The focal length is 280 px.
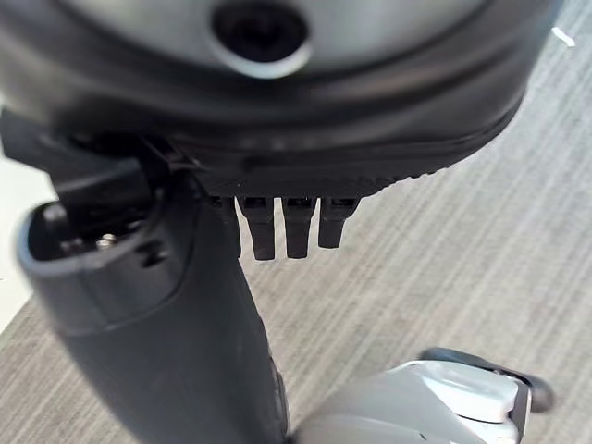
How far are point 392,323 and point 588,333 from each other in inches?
11.12

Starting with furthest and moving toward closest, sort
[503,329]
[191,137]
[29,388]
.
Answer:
[29,388], [503,329], [191,137]

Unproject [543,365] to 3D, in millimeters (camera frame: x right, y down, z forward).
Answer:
(375, 203, 418)

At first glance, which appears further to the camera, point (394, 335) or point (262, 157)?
point (394, 335)

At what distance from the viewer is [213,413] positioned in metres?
0.070

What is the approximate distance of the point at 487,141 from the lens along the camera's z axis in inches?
2.93

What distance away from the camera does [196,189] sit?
0.067 metres

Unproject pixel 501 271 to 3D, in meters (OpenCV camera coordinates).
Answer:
(0.341, 0.066, 0.461)

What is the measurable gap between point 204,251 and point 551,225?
59.3cm

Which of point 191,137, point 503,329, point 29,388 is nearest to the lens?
point 191,137

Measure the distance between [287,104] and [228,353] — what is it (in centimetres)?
6.1

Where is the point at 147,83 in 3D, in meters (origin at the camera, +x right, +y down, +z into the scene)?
(-0.028, -0.028, 0.053)

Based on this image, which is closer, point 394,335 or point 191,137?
point 191,137

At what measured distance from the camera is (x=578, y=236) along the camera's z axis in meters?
0.445

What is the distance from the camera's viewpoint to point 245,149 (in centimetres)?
6.5

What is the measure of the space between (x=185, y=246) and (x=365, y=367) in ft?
1.616

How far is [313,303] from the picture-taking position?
51.9 centimetres

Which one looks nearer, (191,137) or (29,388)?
(191,137)

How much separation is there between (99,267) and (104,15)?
48 millimetres

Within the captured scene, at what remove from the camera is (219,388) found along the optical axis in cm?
7.0

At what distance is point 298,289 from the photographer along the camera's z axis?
1.748ft

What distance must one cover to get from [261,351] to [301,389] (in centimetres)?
47.2

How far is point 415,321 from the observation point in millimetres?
472
